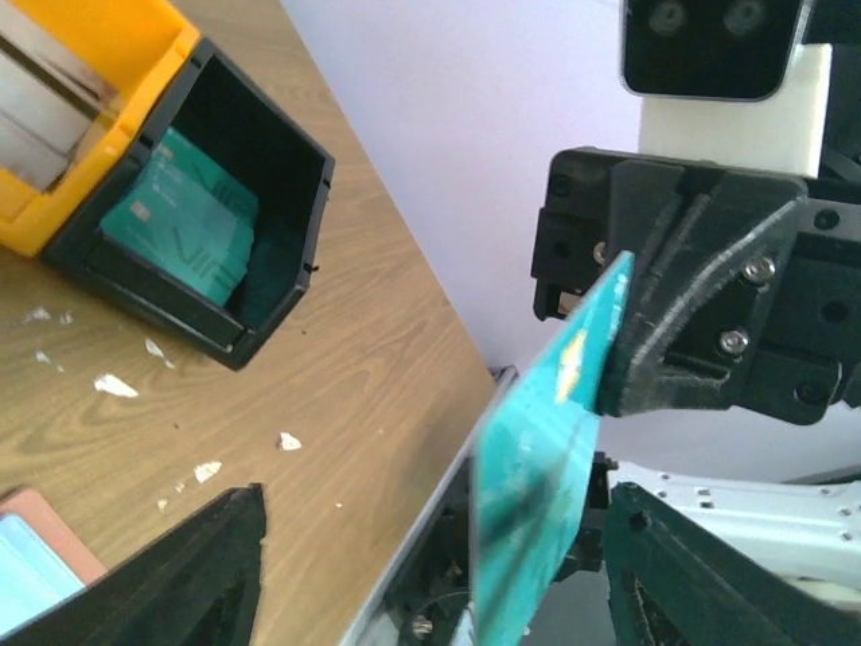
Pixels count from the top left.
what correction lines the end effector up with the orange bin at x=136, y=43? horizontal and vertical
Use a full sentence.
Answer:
The lateral and vertical move bringing the gripper in line with the orange bin is 18.9cm left and 9.3cm up.
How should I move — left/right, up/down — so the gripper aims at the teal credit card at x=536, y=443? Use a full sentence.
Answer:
In its own frame, the gripper should go toward the teal credit card at x=536, y=443 by 1.6cm right and 1.9cm up.
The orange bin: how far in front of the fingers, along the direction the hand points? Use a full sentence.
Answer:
Along the gripper's pointing direction, the orange bin lies ahead of the fingertips by 31.1cm.
